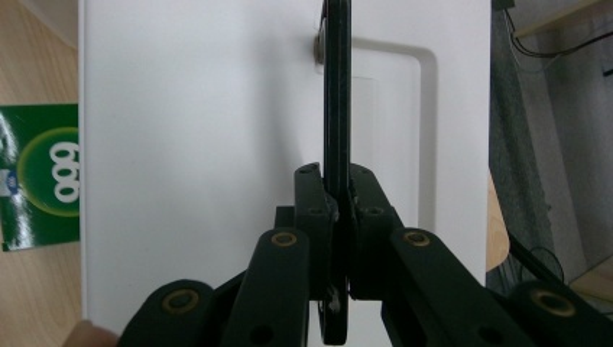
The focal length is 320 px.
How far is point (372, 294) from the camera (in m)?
0.08
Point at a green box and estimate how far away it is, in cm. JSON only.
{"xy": [39, 126], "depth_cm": 18.5}
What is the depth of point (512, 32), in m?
1.27
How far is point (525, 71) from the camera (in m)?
1.29
